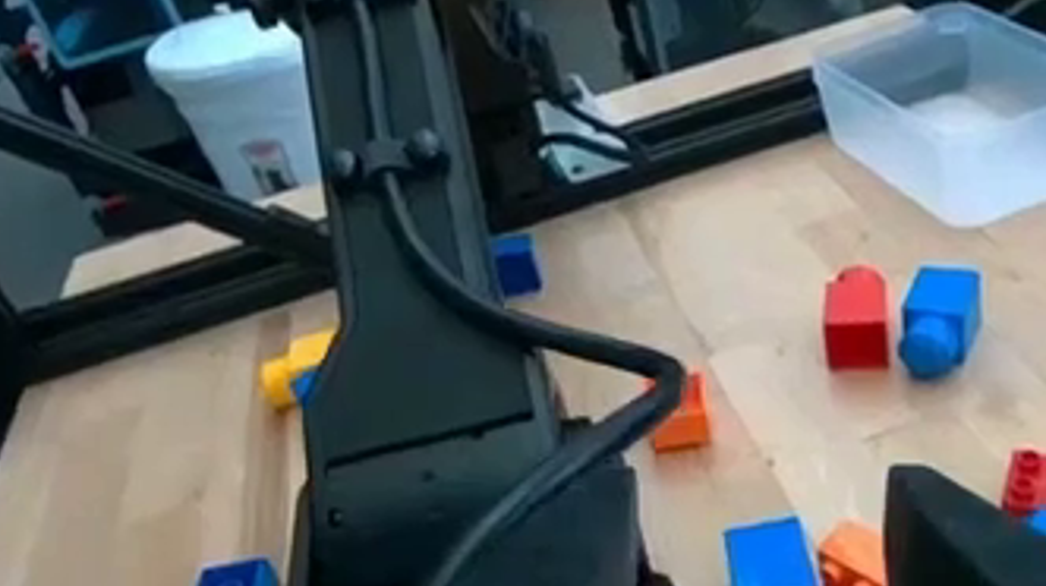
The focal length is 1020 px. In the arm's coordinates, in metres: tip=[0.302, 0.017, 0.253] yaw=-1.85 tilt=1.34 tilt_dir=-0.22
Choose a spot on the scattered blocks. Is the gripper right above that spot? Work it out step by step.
Scattered blocks: at (912, 322)
Spot straight below the gripper: below the image
Offset right in the image: about 0.058 m
Offset up in the image: about 0.342 m
Image right, in the arm's axes = (cos(yaw), sin(yaw)) = (cos(-1.85), sin(-1.85)) = (-0.276, -0.961)
Image up, in the arm's axes = (-sin(yaw), cos(yaw)) = (0.961, -0.276)
Move = offset right * image right + offset up * image up = 0.058 * (-0.276, -0.961) + 0.342 * (0.961, -0.276) = (0.313, -0.150) m
Target = tip + move = (0.302, 0.017) + (0.313, -0.150) = (0.615, -0.133) m
Length of the move = sqrt(0.313^2 + (-0.150)^2) = 0.347 m
Lined up (within 0.02 m)? 0.347 >= 0.02, so no
